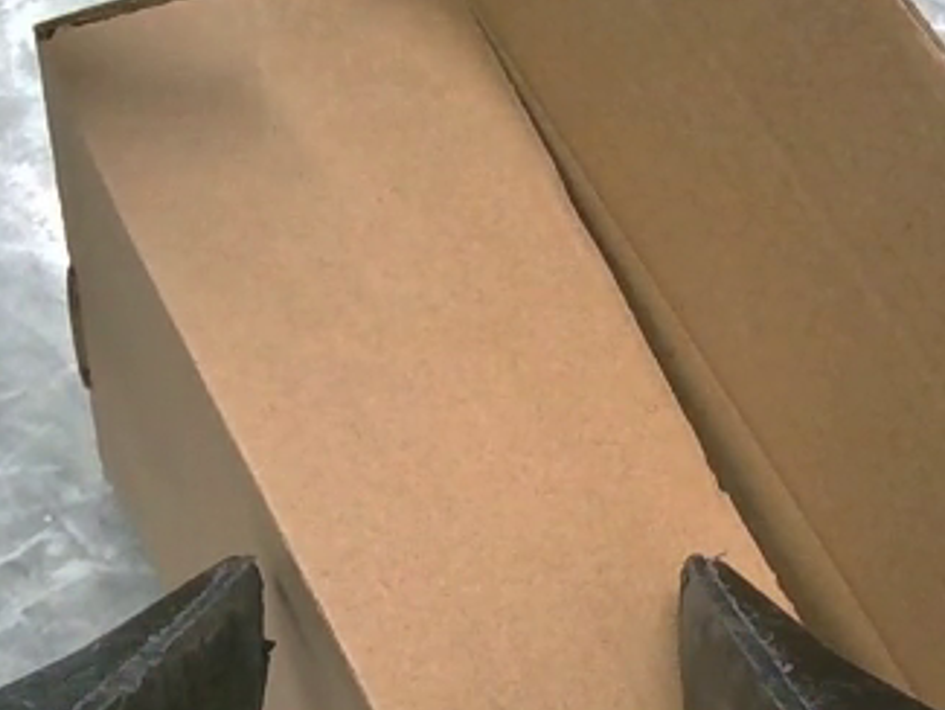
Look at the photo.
distance camera to the box at pixel [565, 240] (centimetres): 16.1
the box at pixel [565, 240] side-to-side offset (centimetres): right by 1.3
